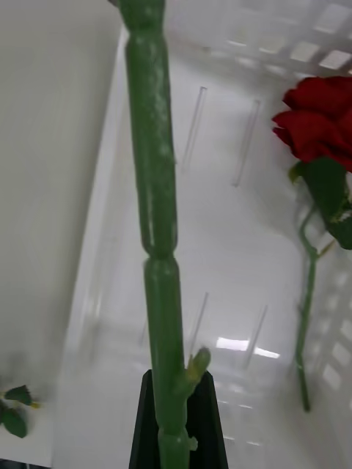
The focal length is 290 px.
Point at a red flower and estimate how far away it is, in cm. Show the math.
Position in the image: (319, 118)
Edges: (312, 78), (312, 159)
Size in pixels = 159 - 78 = 81 px
Actual size ≈ 6.2 cm
Depth = focal length · actual size / size in pixels = 290 · 6.2 / 81 = 22.2 cm
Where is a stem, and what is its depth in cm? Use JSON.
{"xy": [313, 256], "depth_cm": 26.9}
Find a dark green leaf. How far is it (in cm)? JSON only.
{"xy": [22, 394], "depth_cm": 29.2}
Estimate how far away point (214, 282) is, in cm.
27.7
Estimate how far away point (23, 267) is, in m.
0.281
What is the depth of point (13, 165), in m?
0.262
